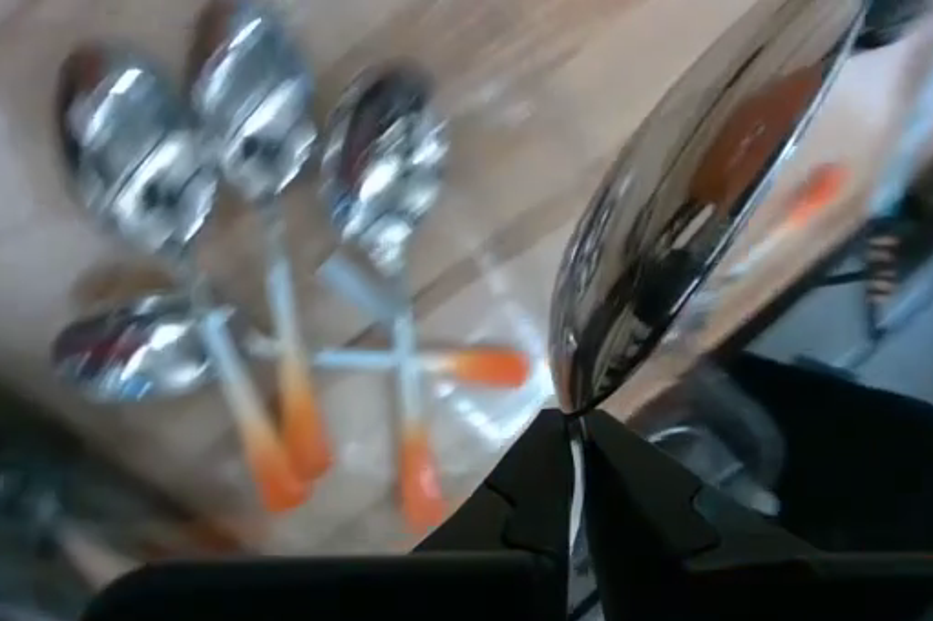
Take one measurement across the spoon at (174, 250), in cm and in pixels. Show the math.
Physical size ≈ 17.6 cm
Opposite edges: (87, 46), (285, 508)
Apparent size = sqrt((285 - 87)^2 + (508 - 46)^2) = 503 px
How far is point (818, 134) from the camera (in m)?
0.312
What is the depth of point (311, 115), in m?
0.194
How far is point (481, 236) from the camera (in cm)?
24.3
